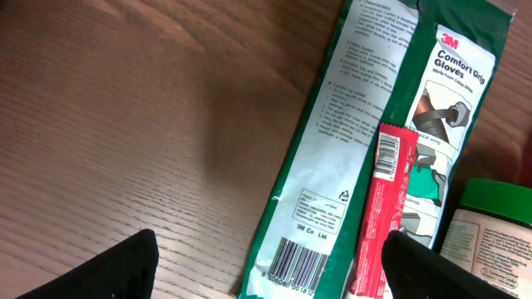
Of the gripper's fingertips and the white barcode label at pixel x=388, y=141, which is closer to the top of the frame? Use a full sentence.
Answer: The white barcode label at pixel x=388, y=141 is nearer the top of the frame than the gripper's fingertips.
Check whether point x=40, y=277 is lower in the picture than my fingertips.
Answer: Yes.
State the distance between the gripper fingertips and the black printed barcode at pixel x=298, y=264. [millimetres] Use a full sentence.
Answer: The distance from the fingertips to the black printed barcode at pixel x=298, y=264 is 109 millimetres.
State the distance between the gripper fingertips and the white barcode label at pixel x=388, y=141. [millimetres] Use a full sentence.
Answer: The distance from the fingertips to the white barcode label at pixel x=388, y=141 is 138 millimetres.
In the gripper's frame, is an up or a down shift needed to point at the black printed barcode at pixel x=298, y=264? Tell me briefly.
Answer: Go down.
